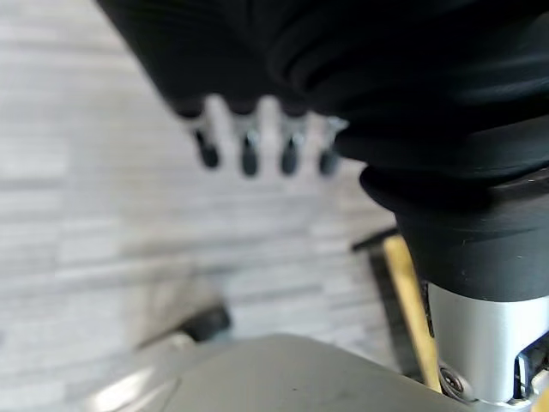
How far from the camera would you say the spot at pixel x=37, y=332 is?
47.7 centimetres

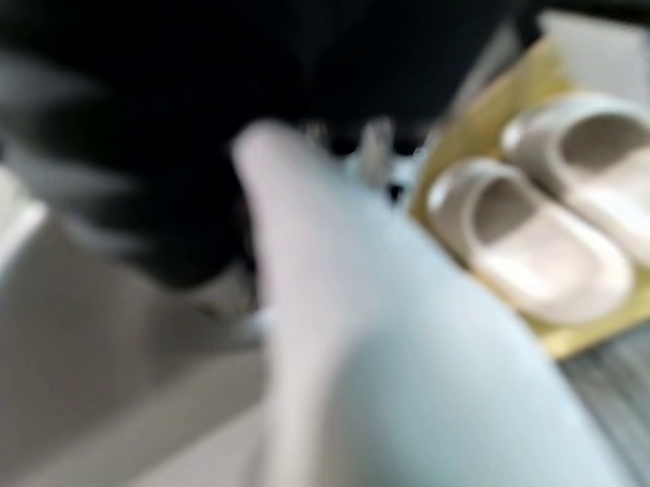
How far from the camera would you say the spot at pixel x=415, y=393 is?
9.8 centimetres

